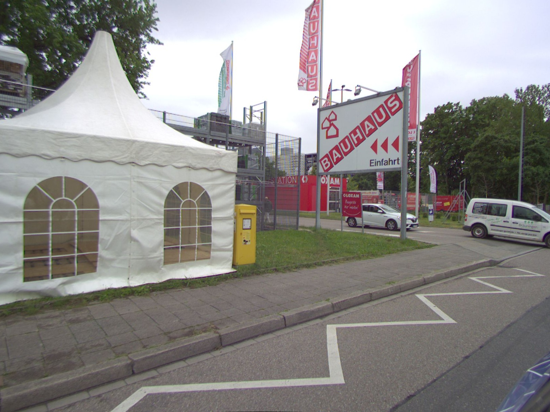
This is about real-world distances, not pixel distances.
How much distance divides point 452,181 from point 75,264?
7548 centimetres

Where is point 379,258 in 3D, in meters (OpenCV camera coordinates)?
(2.84, 1.37, 9.42)

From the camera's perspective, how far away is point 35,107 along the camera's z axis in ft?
19.6

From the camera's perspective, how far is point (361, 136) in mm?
13904

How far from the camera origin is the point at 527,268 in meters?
9.08

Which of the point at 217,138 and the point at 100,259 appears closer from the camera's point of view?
the point at 100,259

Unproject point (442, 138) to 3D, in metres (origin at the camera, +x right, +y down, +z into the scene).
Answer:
(33.63, -12.96, 69.46)

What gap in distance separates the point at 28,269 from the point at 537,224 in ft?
56.3

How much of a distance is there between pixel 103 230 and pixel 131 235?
17.2 inches

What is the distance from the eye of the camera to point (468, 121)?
6493cm

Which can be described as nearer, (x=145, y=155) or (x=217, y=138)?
(x=145, y=155)

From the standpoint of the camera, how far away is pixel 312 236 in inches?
487

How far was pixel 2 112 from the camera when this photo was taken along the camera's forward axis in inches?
373

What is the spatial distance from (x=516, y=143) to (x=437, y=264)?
4563cm

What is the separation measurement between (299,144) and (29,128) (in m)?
11.7

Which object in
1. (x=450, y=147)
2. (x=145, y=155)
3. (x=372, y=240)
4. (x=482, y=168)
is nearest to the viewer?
(x=145, y=155)

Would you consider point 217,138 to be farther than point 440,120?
No

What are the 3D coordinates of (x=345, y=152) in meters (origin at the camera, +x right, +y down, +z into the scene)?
(2.97, -2.16, 14.43)

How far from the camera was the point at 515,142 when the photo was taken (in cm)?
4957

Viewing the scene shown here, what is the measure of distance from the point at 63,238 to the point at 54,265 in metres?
3.07

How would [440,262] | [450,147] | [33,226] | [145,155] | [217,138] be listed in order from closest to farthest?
1. [145,155]
2. [33,226]
3. [440,262]
4. [217,138]
5. [450,147]

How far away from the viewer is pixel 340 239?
1162 centimetres

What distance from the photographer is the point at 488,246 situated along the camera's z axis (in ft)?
42.5
